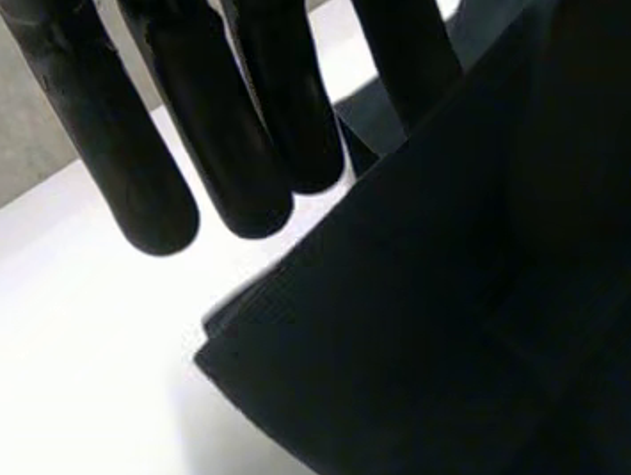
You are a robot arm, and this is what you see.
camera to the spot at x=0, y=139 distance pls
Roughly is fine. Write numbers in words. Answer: Sixty-two centimetres
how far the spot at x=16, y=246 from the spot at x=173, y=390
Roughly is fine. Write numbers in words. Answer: Thirty centimetres
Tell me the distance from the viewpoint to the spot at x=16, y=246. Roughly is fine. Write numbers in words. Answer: Fifty centimetres
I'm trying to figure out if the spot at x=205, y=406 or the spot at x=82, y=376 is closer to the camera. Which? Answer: The spot at x=205, y=406
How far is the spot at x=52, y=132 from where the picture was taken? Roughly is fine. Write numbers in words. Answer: Sixty-three centimetres
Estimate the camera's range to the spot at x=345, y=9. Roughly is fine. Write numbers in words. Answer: Fifty-nine centimetres
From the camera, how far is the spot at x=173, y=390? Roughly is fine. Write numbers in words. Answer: Twenty-five centimetres
